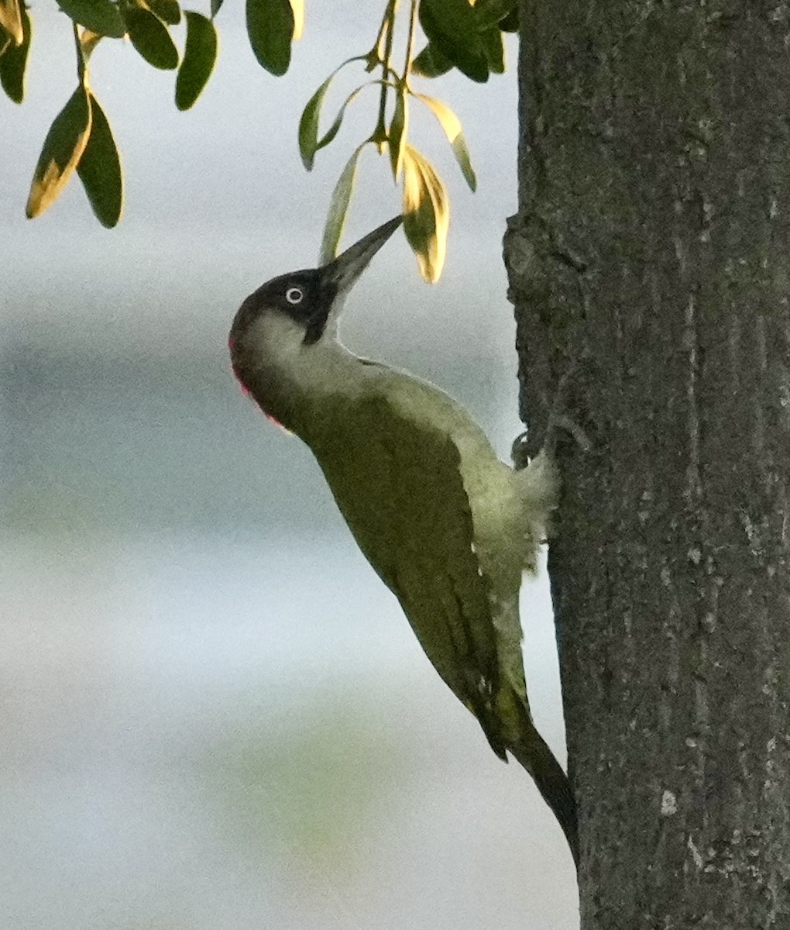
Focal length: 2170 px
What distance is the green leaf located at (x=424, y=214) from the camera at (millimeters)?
around 902 millimeters

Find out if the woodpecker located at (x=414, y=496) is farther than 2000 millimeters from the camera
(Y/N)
N

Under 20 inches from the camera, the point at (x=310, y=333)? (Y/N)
N

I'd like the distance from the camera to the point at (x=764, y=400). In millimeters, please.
around 783 millimeters

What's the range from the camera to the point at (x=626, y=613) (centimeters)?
around 80.6 centimeters

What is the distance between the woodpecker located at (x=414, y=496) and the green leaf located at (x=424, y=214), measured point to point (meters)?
around 0.146 meters

